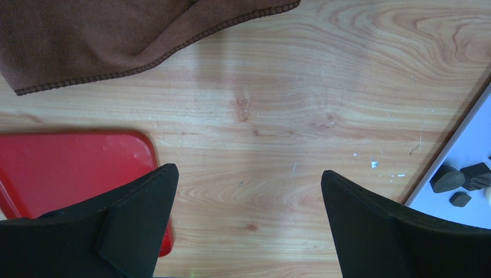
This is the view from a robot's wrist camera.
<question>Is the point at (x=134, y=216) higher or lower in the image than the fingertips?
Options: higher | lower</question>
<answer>lower</answer>
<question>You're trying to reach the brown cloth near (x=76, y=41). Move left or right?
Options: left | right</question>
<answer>left</answer>
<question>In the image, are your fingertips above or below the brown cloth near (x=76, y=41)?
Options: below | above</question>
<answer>below</answer>
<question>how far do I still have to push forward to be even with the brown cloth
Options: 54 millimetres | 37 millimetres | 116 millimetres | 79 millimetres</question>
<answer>116 millimetres</answer>
